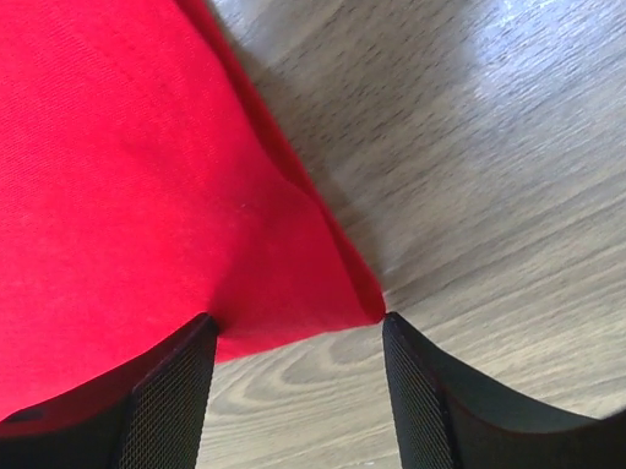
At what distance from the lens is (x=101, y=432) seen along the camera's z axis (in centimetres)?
7.0

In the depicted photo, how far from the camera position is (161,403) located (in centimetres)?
9.6

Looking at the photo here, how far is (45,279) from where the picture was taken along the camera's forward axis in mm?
159

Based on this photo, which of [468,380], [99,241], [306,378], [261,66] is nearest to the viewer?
[468,380]

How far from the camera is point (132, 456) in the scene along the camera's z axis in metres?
0.081

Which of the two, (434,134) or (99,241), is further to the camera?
(99,241)

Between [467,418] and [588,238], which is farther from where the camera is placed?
[588,238]

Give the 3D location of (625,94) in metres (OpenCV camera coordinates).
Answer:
(0.070, -0.031, 0.107)

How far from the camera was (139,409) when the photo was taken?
8.5 centimetres

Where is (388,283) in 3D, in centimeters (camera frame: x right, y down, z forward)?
(2.3, 1.5, 14.7)

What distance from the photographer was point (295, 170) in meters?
0.125

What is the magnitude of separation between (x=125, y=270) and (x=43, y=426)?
90 mm

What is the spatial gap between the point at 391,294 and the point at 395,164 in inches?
1.78

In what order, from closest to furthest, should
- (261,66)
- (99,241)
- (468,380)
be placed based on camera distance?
(468,380)
(261,66)
(99,241)

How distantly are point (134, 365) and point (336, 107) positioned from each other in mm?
74

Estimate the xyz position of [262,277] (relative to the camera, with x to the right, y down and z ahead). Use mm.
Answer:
(-15, 13, 143)

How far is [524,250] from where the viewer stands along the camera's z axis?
134 millimetres

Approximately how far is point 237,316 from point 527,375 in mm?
103

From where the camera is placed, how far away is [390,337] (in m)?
0.134

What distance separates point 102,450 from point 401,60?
0.313 ft

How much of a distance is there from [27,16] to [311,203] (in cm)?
7.8

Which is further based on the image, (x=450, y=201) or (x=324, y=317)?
(x=324, y=317)

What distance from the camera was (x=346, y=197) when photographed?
5.13 inches
